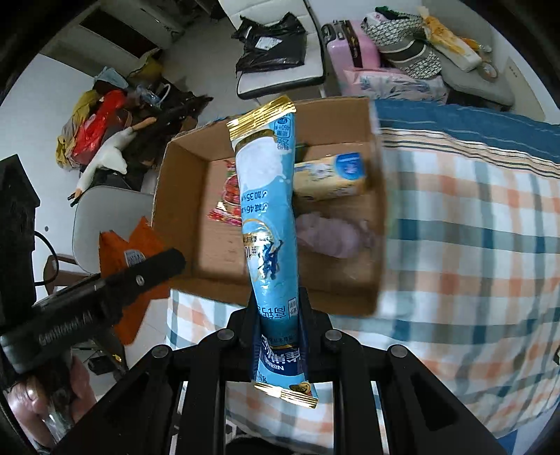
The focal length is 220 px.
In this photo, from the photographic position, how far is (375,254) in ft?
0.832

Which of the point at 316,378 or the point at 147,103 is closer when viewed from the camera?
the point at 316,378

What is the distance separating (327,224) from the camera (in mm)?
263

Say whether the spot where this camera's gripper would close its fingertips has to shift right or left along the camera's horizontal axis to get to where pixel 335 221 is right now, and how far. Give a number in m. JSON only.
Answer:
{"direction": "right", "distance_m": 0.071}

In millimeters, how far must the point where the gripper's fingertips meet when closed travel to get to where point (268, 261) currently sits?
49

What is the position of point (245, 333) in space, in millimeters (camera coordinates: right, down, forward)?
(-13, 39, 81)

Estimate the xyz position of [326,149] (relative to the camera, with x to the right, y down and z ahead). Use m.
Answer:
(0.077, -0.141, 0.320)

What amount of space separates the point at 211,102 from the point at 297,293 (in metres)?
1.930

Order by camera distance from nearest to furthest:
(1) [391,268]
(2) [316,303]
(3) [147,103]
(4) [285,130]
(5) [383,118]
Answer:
(4) [285,130]
(2) [316,303]
(1) [391,268]
(5) [383,118]
(3) [147,103]

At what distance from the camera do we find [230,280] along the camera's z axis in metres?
0.355

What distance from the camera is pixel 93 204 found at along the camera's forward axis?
0.631 meters

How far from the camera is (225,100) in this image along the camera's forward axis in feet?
4.727

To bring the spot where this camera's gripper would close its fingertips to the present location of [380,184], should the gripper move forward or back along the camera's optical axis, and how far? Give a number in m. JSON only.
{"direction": "forward", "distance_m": 0.079}

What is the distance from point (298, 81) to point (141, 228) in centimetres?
87.7

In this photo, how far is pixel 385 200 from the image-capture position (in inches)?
7.40

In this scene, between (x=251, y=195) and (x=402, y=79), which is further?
(x=402, y=79)

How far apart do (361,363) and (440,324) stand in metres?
0.268

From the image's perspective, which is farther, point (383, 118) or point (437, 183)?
point (383, 118)

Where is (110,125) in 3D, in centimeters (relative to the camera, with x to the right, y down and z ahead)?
(-125.6, -84.1, 108.8)

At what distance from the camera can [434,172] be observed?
25.0 cm

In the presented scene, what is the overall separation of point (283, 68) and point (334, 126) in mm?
757

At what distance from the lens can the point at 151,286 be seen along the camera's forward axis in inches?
4.72

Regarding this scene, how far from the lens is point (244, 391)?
31.5 cm

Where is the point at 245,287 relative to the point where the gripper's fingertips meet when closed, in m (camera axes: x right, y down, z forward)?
(-0.051, 0.040, 0.195)

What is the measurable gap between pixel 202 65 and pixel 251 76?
1.613m

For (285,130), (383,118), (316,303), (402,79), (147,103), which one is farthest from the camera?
(147,103)

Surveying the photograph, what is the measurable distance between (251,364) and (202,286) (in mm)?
279
